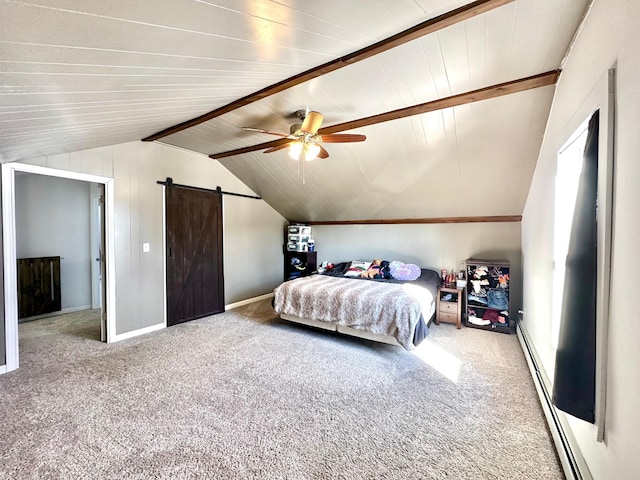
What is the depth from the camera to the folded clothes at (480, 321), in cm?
392.2
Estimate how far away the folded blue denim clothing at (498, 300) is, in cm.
379.9
